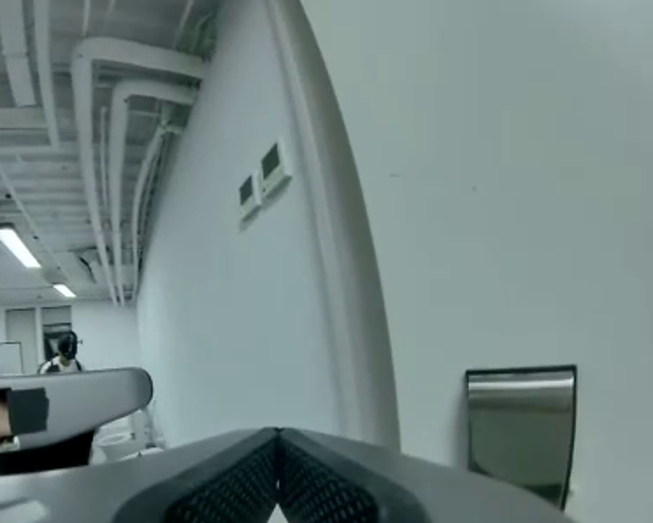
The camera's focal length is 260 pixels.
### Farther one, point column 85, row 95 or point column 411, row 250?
point column 85, row 95

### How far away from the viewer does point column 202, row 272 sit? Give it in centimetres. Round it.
81 centimetres

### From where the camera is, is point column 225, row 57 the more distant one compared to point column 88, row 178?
no

